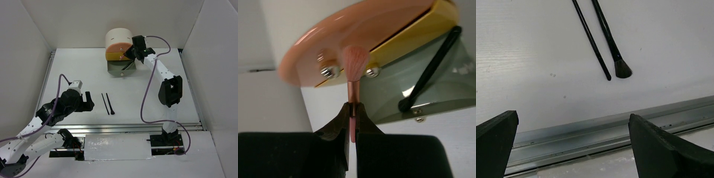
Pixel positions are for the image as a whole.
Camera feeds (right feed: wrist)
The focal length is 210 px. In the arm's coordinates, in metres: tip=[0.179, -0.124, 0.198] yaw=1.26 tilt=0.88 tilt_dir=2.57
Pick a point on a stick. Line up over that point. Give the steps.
Stick: pixel (587, 29)
Spot straight below the gripper: (541, 98)
Gap right in the picture ≈ 0.072 m
Gap up in the picture ≈ 0.113 m
Picture right, in the arm's axes = (cos(yaw), sin(yaw)) = (cos(1.26), sin(1.26)) = (0.306, 0.952)
Picture up, in the arm's axes = (-sin(yaw), cos(yaw)) = (-0.952, 0.306)
Move = gap right × picture right + gap up × picture up = 0.072 × (0.306, 0.952) + 0.113 × (-0.952, 0.306) = (-0.086, 0.103) m
New position = tip + move = (0.179, -0.124) + (-0.086, 0.103) = (0.093, -0.021) m
Distance to move = √((-0.086)² + 0.103²) = 0.134 m
Already lined up (within 0.02 m)? 0.134 ≥ 0.02, so no
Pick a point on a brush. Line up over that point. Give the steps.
Brush: pixel (608, 34)
Spot straight below the gripper: (541, 98)
Gap right in the picture ≈ 0.106 m
Gap up in the picture ≈ 0.107 m
Picture right, in the arm's axes = (cos(yaw), sin(yaw)) = (cos(1.26), sin(1.26)) = (0.306, 0.952)
Picture up, in the arm's axes = (-sin(yaw), cos(yaw)) = (-0.952, 0.306)
Move = gap right × picture right + gap up × picture up = 0.106 × (0.306, 0.952) + 0.107 × (-0.952, 0.306) = (-0.069, 0.134) m
New position = tip + move = (0.179, -0.124) + (-0.069, 0.134) = (0.110, 0.010) m
Distance to move = √((-0.069)² + 0.134²) = 0.151 m
Already lined up (within 0.02 m)? 0.151 ≥ 0.02, so no
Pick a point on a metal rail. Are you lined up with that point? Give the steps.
Metal rail: pixel (622, 129)
Spot straight below the gripper: (541, 98)
Gap right in the picture ≈ 0.149 m
Gap up in the picture ≈ -0.059 m
Picture right, in the arm's axes = (cos(yaw), sin(yaw)) = (cos(1.26), sin(1.26)) = (0.306, 0.952)
Picture up, in the arm's axes = (-sin(yaw), cos(yaw)) = (-0.952, 0.306)
Move = gap right × picture right + gap up × picture up = 0.149 × (0.306, 0.952) + (-0.059) × (-0.952, 0.306) = (0.102, 0.124) m
New position = tip + move = (0.179, -0.124) + (0.102, 0.124) = (0.281, 0.000) m
Distance to move = √(0.102² + 0.124²) = 0.161 m
Lined up (within 0.02 m)? 0.161 ≥ 0.02, so no
